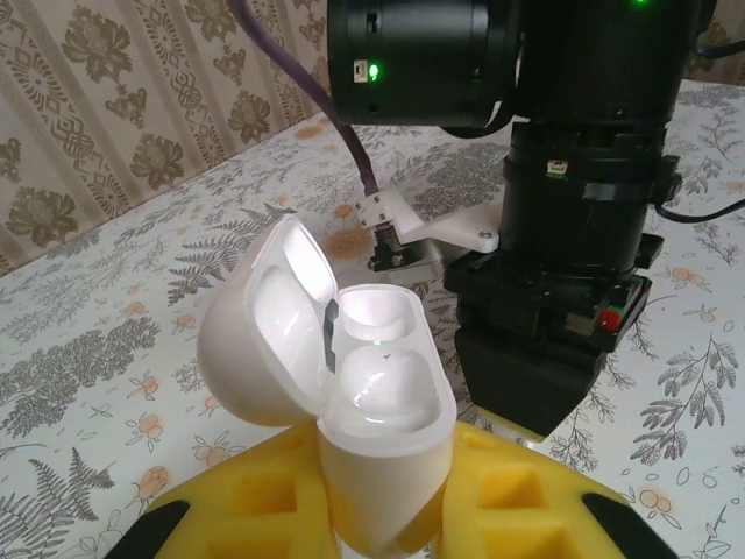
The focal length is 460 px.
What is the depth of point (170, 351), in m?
0.35
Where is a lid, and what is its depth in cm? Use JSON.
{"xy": [264, 355], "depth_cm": 5.5}
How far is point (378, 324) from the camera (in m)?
0.10
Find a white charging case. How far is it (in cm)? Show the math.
Pixel: (293, 349)
Edge pixels: (239, 264), (442, 482)
Apparent span = √((442 - 239)² + (482 - 264)²) = 298 px
Physical span ≈ 4.4 cm
Distance from the camera = focal length × physical span / apparent span = 460 × 4.4 / 298 = 6.8 cm
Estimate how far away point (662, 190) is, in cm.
16.3
